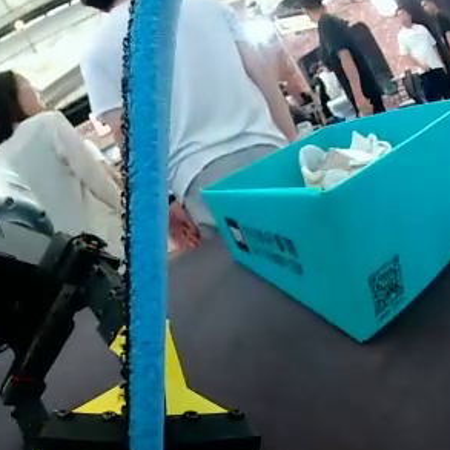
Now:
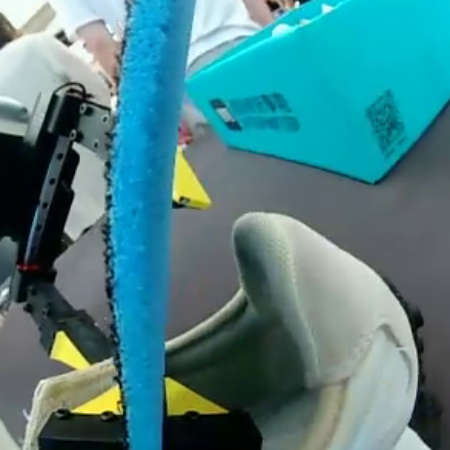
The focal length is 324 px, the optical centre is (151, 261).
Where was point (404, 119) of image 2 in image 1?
[405, 281]
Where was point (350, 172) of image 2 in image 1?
[342, 327]
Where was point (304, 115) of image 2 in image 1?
[309, 266]
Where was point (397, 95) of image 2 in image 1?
[403, 259]
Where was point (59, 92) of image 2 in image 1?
[74, 242]
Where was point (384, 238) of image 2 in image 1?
[355, 406]
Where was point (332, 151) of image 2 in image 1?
[329, 304]
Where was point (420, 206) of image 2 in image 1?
[397, 377]
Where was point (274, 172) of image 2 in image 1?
[271, 305]
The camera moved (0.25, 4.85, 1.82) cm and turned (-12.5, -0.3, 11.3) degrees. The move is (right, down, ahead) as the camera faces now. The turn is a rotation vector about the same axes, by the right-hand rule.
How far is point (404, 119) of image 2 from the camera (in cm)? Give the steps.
In image 1: (405, 281)
Lens distortion: too large to triangulate
Depth by eye ≈ 19.6 cm
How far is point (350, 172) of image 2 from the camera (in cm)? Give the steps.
In image 1: (342, 327)
Lens distortion: too large to triangulate
Depth by eye ≈ 24.5 cm
